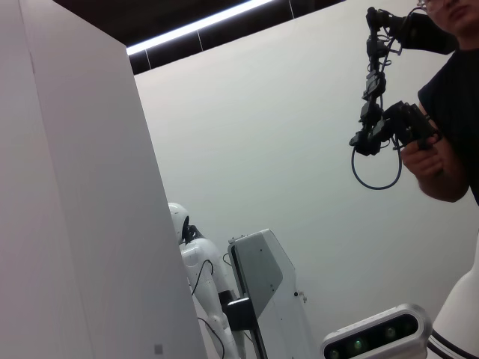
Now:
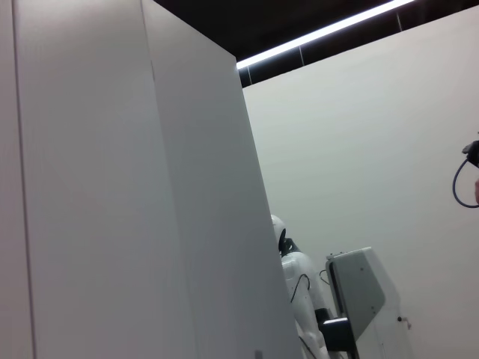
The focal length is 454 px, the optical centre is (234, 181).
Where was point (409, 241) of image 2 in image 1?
[304, 220]
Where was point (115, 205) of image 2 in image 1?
out of view
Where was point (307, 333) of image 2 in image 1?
[212, 316]
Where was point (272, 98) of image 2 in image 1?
[172, 83]
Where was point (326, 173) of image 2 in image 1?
[227, 159]
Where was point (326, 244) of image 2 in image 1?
[229, 227]
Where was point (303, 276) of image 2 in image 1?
[206, 261]
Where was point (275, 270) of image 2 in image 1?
[174, 262]
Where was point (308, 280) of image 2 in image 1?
[212, 265]
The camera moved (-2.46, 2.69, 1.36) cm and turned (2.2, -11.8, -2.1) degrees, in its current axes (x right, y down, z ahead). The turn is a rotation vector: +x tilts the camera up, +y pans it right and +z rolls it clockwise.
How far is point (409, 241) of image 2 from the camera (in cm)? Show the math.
Match in image 1: (304, 220)
Lens distortion: small
Without the rotation = (304, 220) rotated by (-2.2, 11.8, 2.1) degrees = (403, 245)
Parallax in x = 403 - 409 = -6 px, too small to triangulate
Estimated depth ≈ 284.6 cm
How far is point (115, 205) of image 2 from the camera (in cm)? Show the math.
Match in image 1: out of view, so can't triangulate
Estimated depth ≈ 73.1 cm
